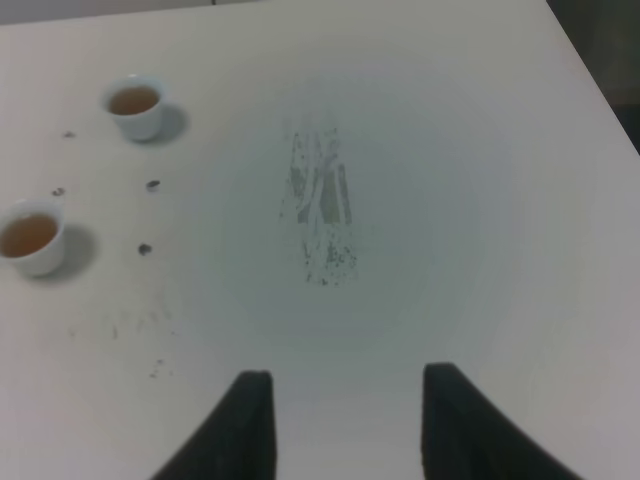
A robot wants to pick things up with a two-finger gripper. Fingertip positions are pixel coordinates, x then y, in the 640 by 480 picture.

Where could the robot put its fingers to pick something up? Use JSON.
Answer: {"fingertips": [[95, 133], [183, 110]]}

